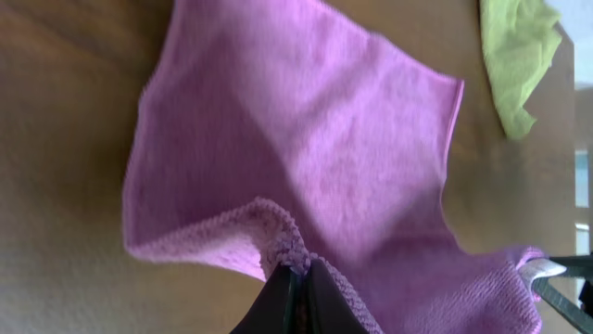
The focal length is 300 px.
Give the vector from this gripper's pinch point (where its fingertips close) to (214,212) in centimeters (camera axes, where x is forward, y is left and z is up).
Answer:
(7.6, 4.7, 0.8)

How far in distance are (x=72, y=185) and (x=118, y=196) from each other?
1.9 centimetres

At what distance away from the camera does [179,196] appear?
0.16m

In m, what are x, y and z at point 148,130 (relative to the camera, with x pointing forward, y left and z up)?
(0.152, 0.076, 0.019)

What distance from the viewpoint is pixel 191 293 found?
0.536 feet

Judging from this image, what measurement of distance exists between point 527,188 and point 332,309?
0.58 meters

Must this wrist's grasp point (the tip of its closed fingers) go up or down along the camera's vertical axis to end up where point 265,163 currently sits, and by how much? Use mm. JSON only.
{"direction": "up", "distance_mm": 36}

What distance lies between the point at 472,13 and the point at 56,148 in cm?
45.7

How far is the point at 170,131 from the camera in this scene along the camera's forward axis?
0.16 metres

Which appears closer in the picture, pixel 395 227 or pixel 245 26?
pixel 245 26

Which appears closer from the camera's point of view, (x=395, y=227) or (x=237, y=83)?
(x=237, y=83)

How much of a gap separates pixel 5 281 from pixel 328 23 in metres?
0.23

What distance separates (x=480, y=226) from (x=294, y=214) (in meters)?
0.30

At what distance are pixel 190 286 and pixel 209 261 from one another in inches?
0.67

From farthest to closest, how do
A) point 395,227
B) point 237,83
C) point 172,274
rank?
1. point 395,227
2. point 237,83
3. point 172,274

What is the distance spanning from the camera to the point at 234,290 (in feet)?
0.59

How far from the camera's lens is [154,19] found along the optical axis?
15.5 cm

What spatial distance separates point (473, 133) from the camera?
378 millimetres

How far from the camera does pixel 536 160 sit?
1.740 ft

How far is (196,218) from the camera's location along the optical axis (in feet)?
0.54

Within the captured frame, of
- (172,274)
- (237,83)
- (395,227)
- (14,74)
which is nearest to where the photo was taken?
(14,74)

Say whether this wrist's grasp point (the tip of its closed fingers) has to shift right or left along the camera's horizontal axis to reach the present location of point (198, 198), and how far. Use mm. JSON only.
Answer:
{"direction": "left", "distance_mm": 54}

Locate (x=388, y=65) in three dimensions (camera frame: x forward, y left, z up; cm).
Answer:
(26.8, -8.0, 9.1)

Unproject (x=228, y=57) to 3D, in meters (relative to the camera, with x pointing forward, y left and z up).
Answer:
(0.179, 0.042, 0.066)

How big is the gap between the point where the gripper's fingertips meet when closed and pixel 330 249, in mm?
131

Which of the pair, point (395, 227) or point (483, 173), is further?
point (483, 173)

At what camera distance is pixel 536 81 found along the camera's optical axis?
1.438 feet
